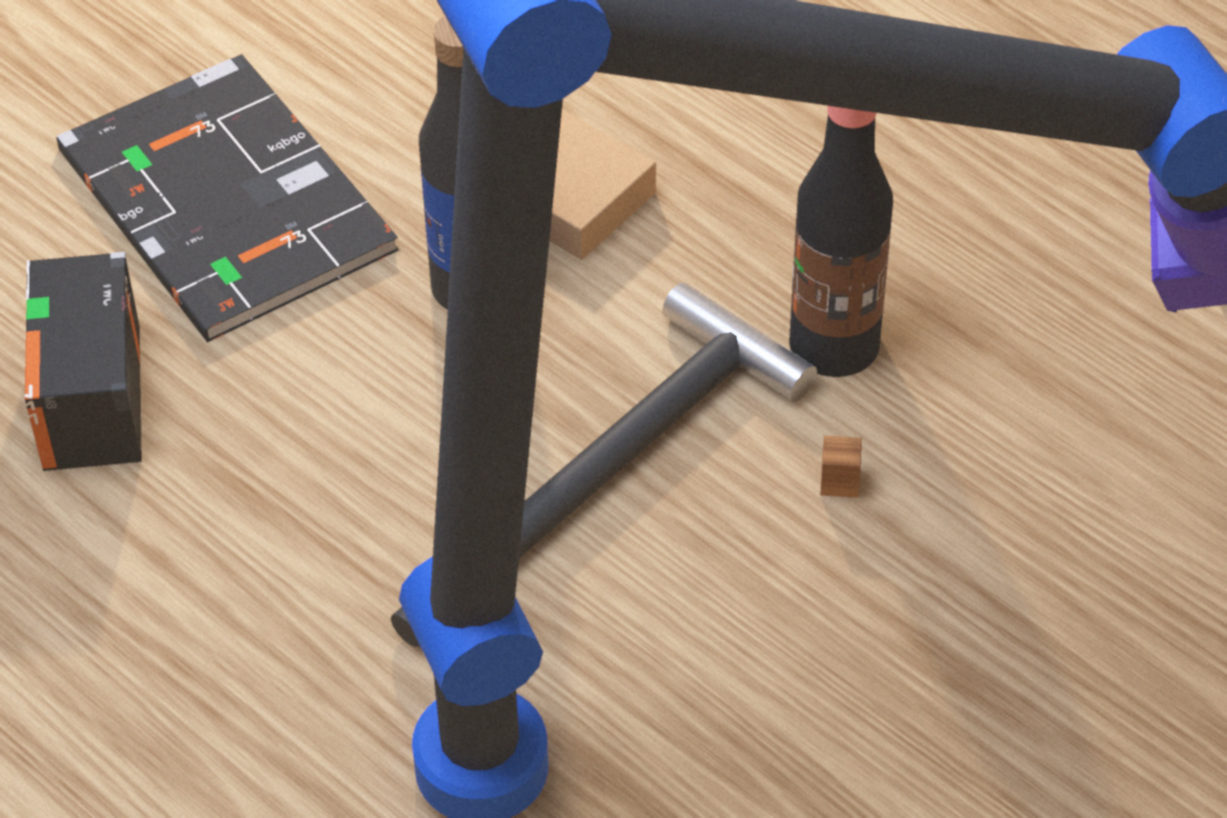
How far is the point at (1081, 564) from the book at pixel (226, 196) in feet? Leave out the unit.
2
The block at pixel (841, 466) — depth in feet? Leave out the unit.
6
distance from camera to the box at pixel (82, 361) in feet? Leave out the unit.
6
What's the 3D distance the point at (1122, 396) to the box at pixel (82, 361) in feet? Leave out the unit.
2
